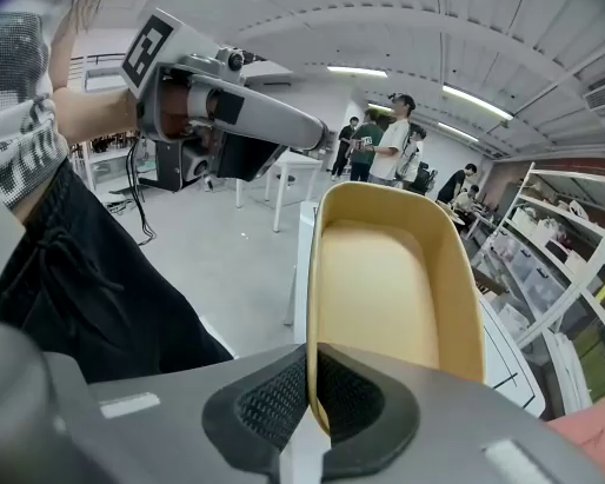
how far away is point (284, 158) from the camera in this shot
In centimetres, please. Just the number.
167.8
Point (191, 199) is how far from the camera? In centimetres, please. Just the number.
238.3
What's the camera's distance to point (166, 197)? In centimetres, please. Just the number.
232.7
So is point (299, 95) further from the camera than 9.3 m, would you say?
nope
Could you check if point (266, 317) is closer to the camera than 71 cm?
nope
